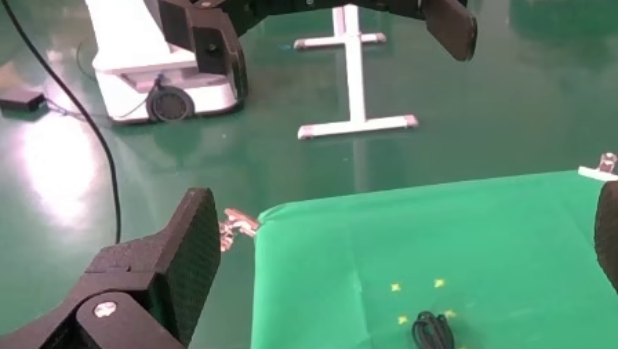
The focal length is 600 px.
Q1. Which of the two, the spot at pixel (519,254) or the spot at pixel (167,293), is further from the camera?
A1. Comparing how far the spot at pixel (519,254) and the spot at pixel (167,293) are from the camera, the farther is the spot at pixel (519,254).

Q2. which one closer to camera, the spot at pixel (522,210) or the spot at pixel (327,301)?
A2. Weighing the spot at pixel (522,210) against the spot at pixel (327,301) for camera distance, the nearer is the spot at pixel (327,301).

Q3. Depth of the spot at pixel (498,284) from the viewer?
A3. Relative to the camera, the spot at pixel (498,284) sits at a depth of 78.9 centimeters.

